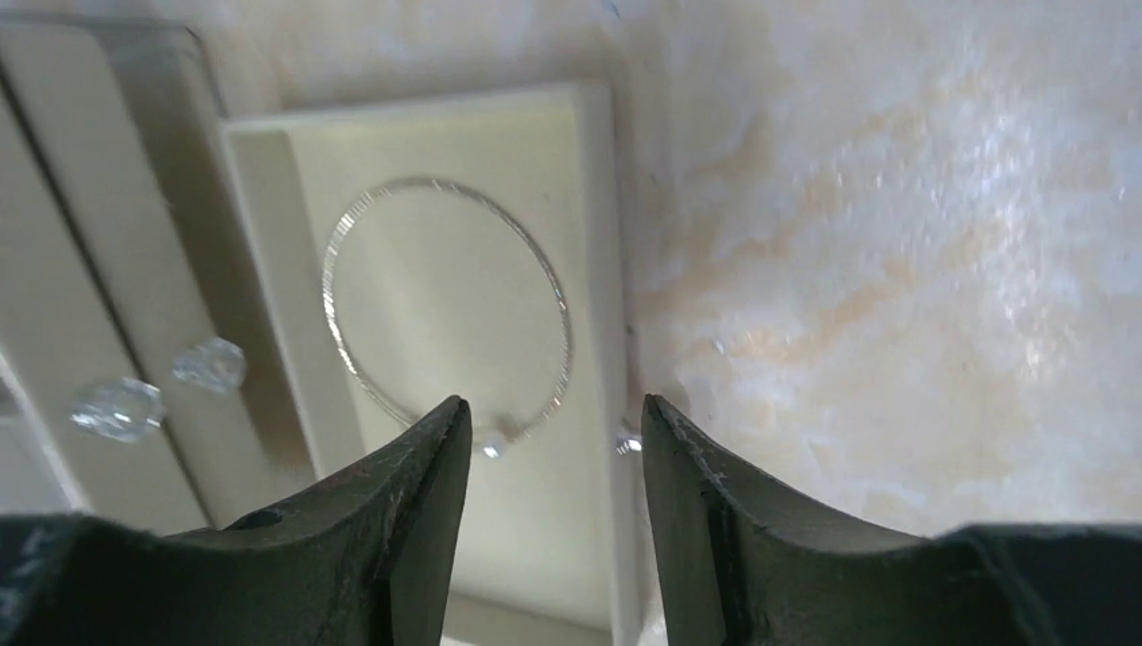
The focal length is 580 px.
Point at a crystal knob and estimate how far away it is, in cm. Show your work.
Pixel: (116, 409)
Opposite edges: (109, 438), (129, 378)
Size in the image = sqrt((129 - 109)^2 + (438 - 378)^2) = 63 px
Physical size: about 1.9 cm
Depth = focal length * physical size / size in the image = 580 * 1.9 / 63 = 17.5 cm
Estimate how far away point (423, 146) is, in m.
0.204
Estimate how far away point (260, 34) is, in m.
0.209
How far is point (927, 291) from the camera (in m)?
0.164
